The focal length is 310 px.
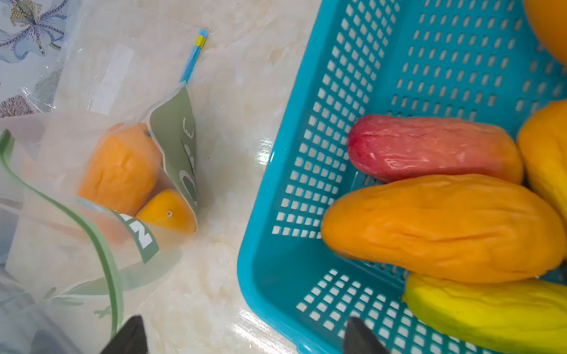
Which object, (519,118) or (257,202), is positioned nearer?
(257,202)

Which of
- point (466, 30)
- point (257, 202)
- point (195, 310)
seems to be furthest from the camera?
point (195, 310)

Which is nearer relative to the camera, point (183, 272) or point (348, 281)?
point (348, 281)

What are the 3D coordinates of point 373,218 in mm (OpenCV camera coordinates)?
(62, 27, 230)

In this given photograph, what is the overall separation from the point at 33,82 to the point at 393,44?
656 mm

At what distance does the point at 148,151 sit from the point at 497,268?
28.5cm

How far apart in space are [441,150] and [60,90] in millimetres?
629

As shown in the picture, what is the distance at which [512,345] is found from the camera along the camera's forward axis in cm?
22.0

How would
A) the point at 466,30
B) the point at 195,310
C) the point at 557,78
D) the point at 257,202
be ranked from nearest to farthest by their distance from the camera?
the point at 257,202 → the point at 557,78 → the point at 466,30 → the point at 195,310

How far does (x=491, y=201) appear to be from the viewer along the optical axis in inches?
8.08

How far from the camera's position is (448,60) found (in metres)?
0.282

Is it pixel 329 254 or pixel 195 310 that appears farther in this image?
pixel 195 310

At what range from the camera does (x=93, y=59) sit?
505 millimetres

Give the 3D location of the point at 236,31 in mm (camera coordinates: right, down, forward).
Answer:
(-62, -172, 382)

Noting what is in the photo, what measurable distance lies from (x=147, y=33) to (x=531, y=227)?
49.5cm

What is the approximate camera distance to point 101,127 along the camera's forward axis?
1.540 ft

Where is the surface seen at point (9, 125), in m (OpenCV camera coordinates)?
(-0.523, -0.092, 0.533)

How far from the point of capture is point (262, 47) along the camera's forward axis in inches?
14.36

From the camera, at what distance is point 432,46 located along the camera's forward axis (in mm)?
287

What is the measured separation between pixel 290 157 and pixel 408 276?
123 mm

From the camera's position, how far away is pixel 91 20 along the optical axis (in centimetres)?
52.2

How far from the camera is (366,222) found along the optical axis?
0.759 feet

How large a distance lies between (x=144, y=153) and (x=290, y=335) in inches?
7.86
